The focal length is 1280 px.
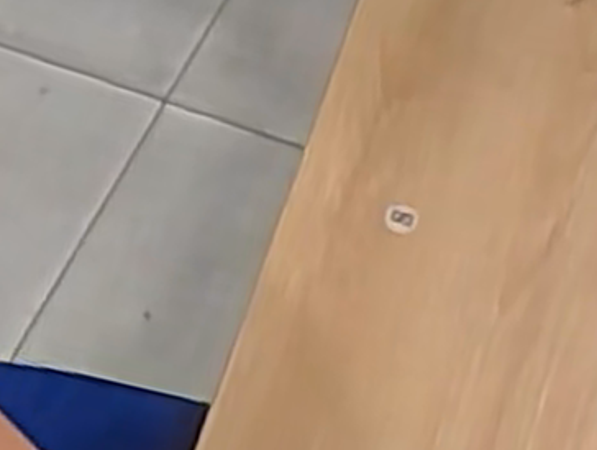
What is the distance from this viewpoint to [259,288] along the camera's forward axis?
16.42 inches

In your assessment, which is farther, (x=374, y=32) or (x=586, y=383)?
(x=374, y=32)

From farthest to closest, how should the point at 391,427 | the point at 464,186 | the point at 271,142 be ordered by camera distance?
the point at 271,142
the point at 464,186
the point at 391,427

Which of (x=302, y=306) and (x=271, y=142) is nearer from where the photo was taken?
(x=302, y=306)

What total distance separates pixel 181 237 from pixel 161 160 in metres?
0.09

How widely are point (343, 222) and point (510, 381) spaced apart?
0.08 metres

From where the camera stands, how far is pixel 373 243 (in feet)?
1.39

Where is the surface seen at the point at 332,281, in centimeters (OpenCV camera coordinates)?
(1.1, 1.8, 41.7)

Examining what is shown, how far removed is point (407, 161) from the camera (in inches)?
17.26

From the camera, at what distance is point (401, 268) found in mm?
419

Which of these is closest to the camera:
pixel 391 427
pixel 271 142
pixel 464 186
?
pixel 391 427

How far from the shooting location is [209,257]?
4.629ft

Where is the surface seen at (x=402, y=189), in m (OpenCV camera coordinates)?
(0.035, -0.012, 0.431)

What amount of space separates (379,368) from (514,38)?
0.14 meters

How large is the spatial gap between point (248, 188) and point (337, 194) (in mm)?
950

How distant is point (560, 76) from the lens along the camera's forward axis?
45.3cm

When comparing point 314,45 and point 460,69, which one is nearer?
point 460,69

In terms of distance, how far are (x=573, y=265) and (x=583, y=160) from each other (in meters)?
0.04

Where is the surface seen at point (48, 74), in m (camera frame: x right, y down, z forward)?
(-0.275, -0.166, 1.433)

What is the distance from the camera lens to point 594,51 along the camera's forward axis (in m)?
0.46

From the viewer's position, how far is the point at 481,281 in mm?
413

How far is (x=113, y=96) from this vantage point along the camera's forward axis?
1414 mm

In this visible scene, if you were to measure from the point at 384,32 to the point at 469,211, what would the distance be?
0.08m
